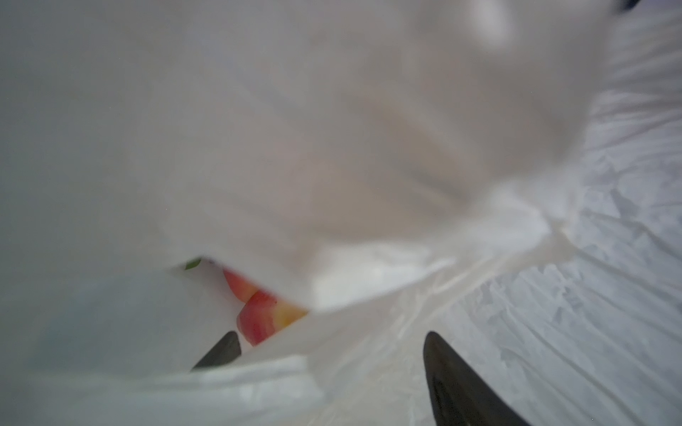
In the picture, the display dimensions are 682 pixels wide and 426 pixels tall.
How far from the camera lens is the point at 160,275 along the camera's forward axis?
194 mm

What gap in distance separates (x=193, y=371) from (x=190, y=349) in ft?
0.47

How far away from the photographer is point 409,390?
245 millimetres

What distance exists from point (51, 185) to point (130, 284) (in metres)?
0.09

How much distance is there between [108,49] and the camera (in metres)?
0.23

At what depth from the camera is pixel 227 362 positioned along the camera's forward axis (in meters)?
0.08

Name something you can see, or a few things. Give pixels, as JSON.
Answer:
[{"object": "red-and-yellow fruit", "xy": [260, 320]}]

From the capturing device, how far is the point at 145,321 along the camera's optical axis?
0.18 metres

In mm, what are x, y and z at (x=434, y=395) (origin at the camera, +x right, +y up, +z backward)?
(36, -63, -86)

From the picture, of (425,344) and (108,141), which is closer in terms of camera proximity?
(425,344)

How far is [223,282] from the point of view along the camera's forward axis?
8.26 inches

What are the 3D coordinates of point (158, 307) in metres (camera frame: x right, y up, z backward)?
(-0.137, -0.072, -0.187)

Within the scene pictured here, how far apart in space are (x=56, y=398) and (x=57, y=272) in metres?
0.07

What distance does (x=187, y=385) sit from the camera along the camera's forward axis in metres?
0.07

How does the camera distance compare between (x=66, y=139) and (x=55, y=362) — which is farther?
(x=66, y=139)

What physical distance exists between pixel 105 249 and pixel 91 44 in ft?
0.62

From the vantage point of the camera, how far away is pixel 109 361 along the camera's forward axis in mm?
167
